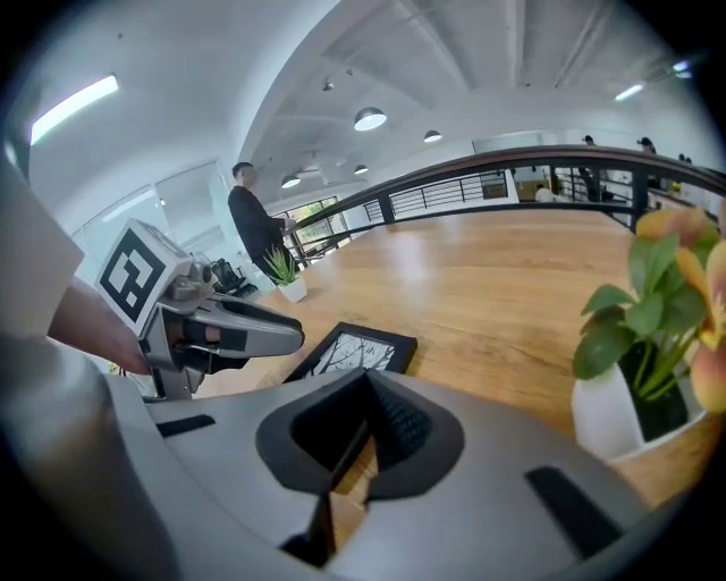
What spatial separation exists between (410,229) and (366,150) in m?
5.83

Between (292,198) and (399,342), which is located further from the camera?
(292,198)

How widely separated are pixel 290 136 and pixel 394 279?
4569mm

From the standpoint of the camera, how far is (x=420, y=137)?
3903 millimetres

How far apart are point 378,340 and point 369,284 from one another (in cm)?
16.2

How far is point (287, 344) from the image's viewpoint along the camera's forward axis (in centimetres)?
14.7

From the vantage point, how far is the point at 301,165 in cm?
395.6

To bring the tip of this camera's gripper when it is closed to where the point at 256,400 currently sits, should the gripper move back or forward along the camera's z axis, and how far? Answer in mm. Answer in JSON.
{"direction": "back", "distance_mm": 45}

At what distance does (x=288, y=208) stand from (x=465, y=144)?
18.049ft

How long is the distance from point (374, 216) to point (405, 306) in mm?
6944

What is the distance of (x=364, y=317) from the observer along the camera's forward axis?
0.814 feet

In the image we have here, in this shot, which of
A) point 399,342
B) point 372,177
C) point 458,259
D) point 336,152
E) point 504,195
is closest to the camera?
point 399,342

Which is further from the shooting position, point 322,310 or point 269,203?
point 269,203

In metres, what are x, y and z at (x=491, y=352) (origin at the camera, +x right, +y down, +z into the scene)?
(0.119, 0.063, 0.133)

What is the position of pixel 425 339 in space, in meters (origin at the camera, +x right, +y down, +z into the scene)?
(0.067, 0.060, 0.176)

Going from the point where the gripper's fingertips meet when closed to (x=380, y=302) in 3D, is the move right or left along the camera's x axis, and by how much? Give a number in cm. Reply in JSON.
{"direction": "right", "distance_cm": 3.2}

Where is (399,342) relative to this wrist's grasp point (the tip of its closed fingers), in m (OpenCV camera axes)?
(0.044, 0.007, 0.067)

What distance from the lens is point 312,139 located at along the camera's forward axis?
3.38 metres

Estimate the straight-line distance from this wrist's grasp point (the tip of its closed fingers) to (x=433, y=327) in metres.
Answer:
0.12

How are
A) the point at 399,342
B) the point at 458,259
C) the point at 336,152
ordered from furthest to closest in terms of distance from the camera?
the point at 336,152, the point at 458,259, the point at 399,342

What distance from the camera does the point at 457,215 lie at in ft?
2.01

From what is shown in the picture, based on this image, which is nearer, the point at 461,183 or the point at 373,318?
the point at 373,318

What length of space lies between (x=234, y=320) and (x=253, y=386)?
0.428 feet

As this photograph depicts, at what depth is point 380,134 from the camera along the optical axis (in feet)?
13.49

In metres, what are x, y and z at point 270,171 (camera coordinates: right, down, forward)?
(-2.364, -2.850, 3.517)

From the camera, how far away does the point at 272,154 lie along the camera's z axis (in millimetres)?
3218

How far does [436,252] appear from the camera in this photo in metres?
0.36
